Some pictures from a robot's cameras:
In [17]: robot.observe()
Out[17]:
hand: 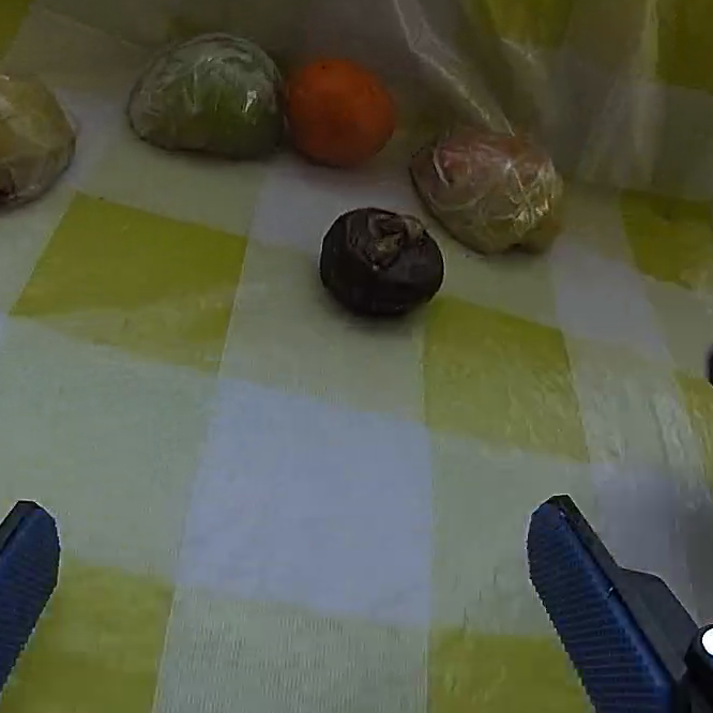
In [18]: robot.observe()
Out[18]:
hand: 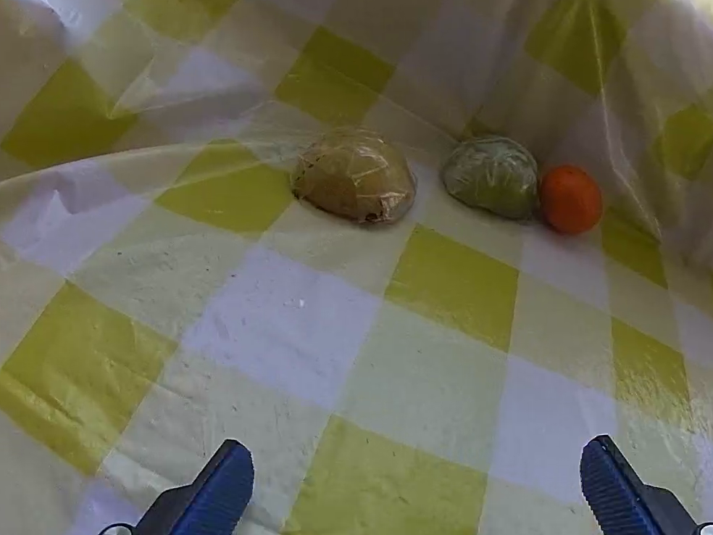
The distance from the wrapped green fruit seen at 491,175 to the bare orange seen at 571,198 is 0.05 metres.
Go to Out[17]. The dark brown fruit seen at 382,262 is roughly 0.04 metres across.
